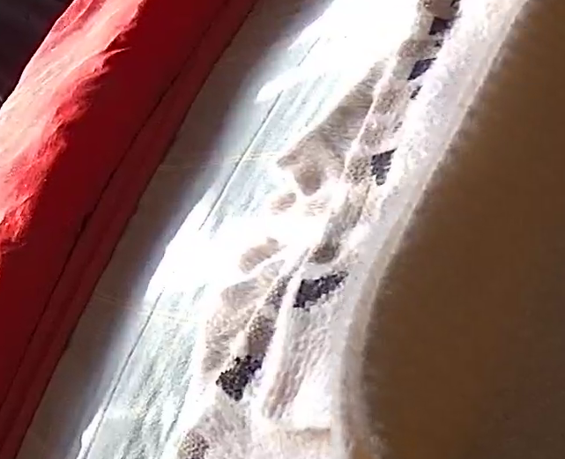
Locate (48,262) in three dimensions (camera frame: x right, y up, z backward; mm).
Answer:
(-252, -26, -682)

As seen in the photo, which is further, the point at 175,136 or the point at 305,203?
the point at 175,136

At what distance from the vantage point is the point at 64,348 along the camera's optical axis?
65.8 cm

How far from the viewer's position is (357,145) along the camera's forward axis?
0.422 metres

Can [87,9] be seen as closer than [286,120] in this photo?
No

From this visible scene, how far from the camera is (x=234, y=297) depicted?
437 millimetres

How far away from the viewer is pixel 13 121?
89.7 centimetres

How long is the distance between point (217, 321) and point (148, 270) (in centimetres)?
19.3

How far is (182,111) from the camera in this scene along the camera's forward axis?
0.771 m

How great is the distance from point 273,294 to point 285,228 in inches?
2.86

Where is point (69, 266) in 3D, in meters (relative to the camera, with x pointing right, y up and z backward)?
(-0.231, -0.032, -0.691)

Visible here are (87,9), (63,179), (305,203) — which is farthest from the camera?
(87,9)

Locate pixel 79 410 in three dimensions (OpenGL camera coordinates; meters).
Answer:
(-0.190, -0.157, -0.571)

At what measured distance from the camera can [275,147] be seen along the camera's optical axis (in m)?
0.569

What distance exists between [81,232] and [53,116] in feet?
0.506

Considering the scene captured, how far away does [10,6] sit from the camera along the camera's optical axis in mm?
1349

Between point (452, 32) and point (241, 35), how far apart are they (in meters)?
0.429

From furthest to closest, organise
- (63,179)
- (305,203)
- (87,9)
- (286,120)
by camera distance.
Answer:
1. (87,9)
2. (63,179)
3. (286,120)
4. (305,203)

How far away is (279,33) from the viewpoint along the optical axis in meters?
0.724

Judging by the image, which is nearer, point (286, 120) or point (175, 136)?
point (286, 120)

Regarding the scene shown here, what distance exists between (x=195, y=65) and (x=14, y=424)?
1.515 ft

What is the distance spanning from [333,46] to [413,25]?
0.508ft

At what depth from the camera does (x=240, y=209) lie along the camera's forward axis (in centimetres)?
54.9
